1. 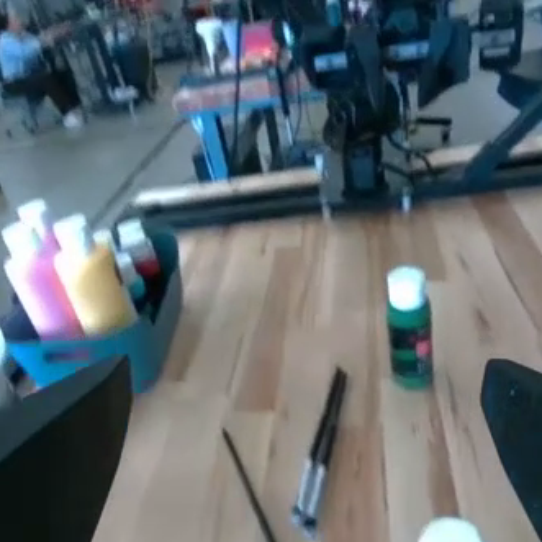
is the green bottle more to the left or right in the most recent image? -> Right
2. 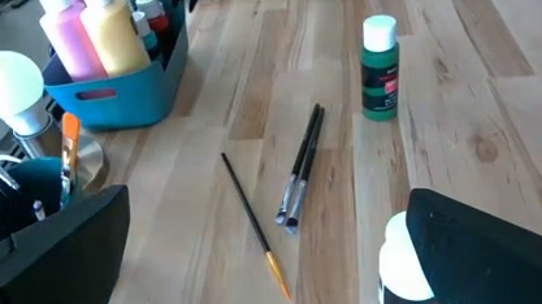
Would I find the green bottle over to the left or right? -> Right
